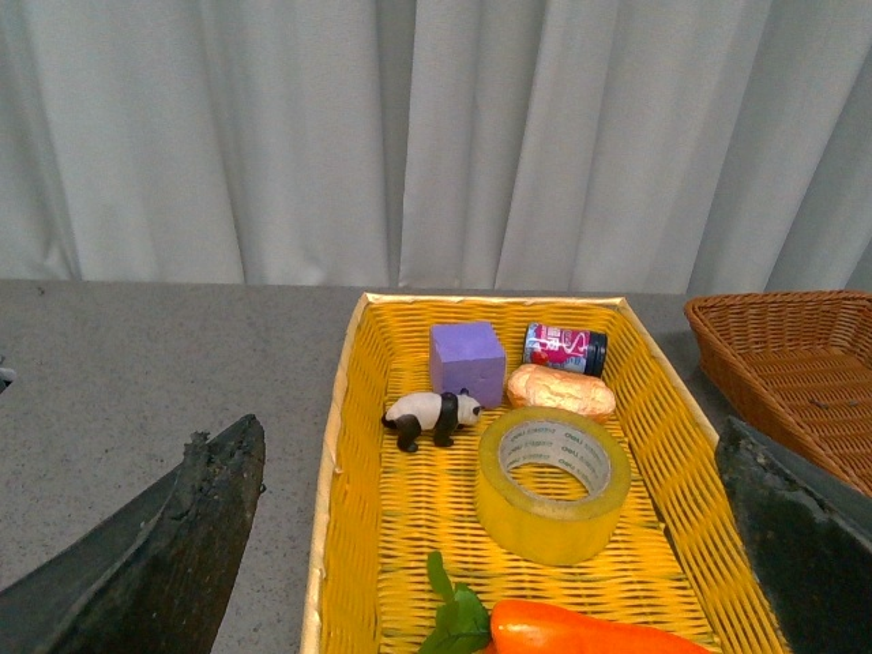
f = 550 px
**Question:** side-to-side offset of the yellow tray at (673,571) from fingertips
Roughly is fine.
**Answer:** 0.16 m right.

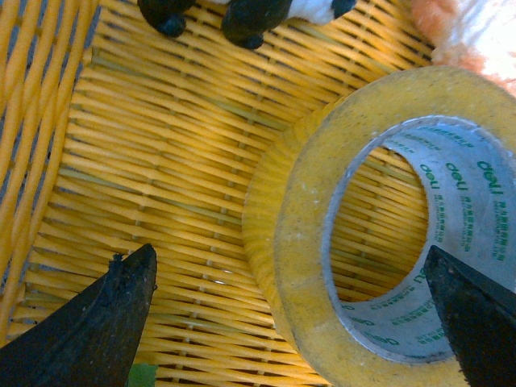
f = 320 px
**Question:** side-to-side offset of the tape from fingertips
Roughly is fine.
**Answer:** 0.05 m right.

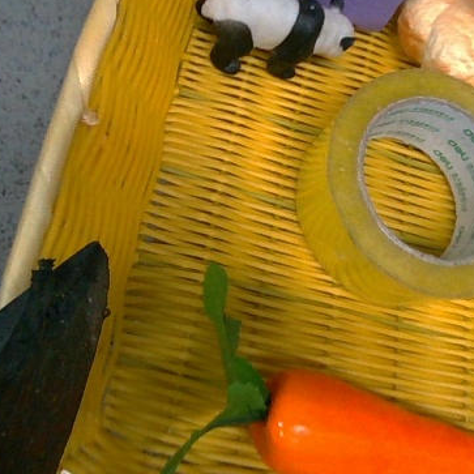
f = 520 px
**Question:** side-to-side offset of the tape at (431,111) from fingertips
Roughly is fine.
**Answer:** 0.07 m right.

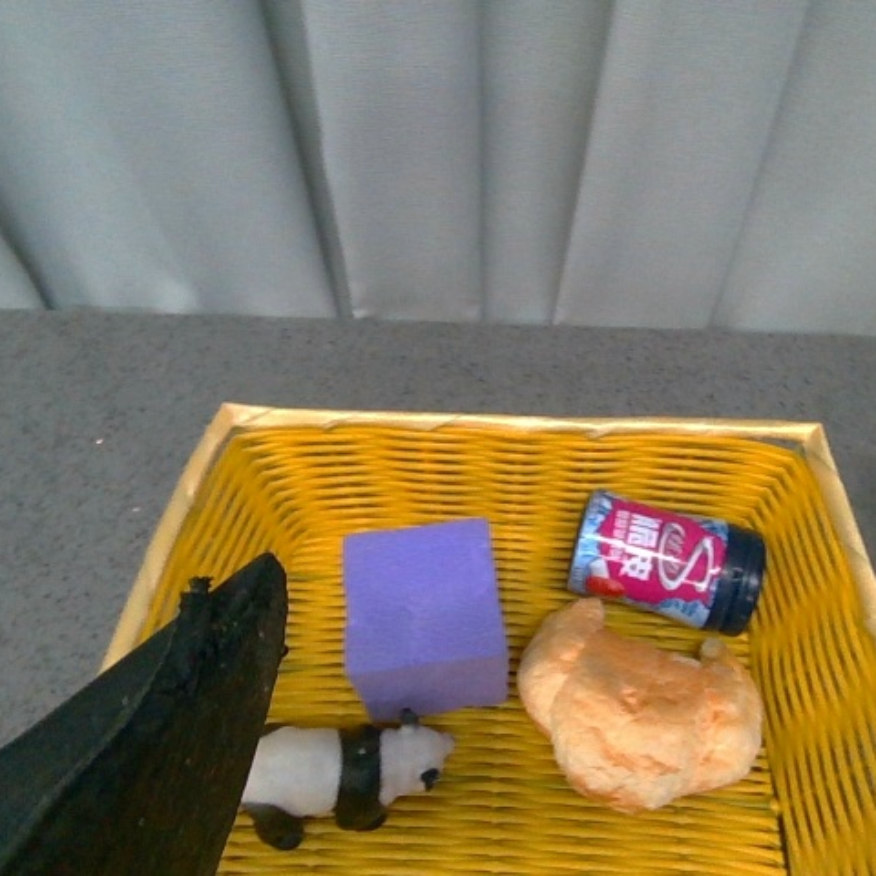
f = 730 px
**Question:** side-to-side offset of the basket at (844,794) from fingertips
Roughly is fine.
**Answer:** 0.11 m right.

